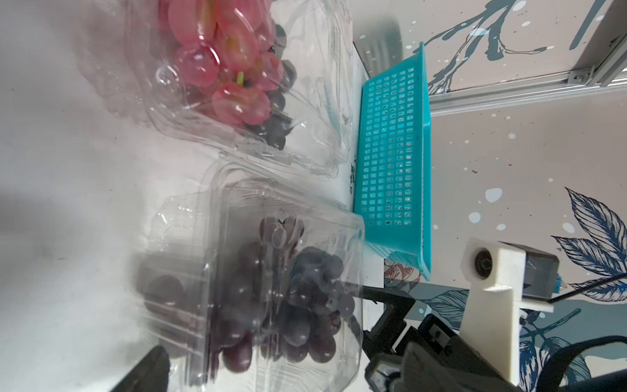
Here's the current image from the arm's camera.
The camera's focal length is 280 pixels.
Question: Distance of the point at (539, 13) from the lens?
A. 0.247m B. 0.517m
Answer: B.

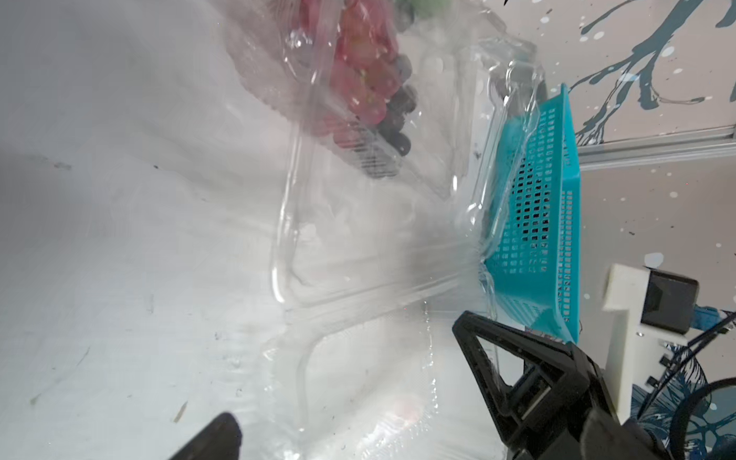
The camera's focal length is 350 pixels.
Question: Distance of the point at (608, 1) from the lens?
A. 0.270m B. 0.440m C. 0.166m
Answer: B.

